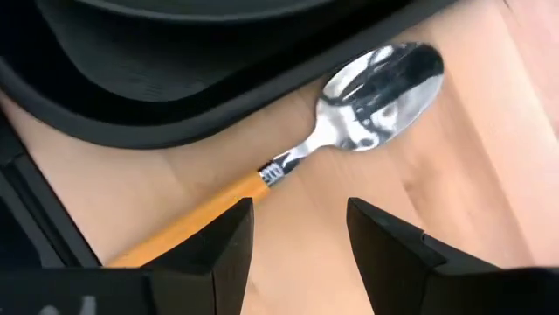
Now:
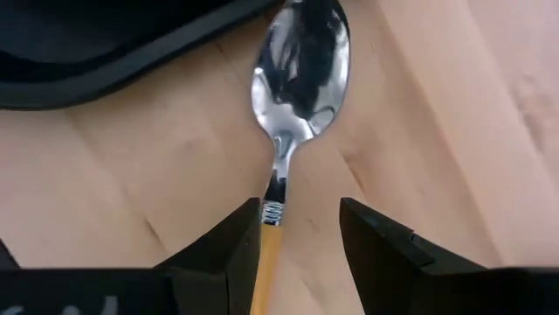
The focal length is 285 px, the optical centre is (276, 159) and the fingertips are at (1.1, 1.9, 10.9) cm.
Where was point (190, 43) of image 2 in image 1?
[280, 94]
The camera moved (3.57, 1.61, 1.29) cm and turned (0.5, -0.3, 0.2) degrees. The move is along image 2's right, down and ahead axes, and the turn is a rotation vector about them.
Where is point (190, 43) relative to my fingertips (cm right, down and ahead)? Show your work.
Match in image 1: (280, 94)
Lens distortion: small
Corrected for the turn = (280, 94) rotated by (-0.5, 0.3, -0.2) degrees = (281, 97)
Shift in x = 281 - 190 = 91 px
Pixels from centre = 281 - 276 = 5 px
Depth = (focal length * move right - pixels from centre * move ahead) / shift = (285 * 3.57 - 5 * 1.29) / 91 = (1017.45 - 6.45) / 91 = 1011 / 91 = 11.1 cm
Right of the camera = (x - centre x) * depth / focal length = (190 - 276) * 11.1 / 285 = -3.3 cm
Down from the camera = (y - centre y) * depth / focal length = (43 - 159) * 11.1 / 285 = -4.5 cm
From the fingertips = (right, down, depth) - fingertips = (-3.3, -4.5, 11.1) - (1.1, 1.9, 10.9) = (-4.4, -6.4, 0.2) cm
Between the fingers? no
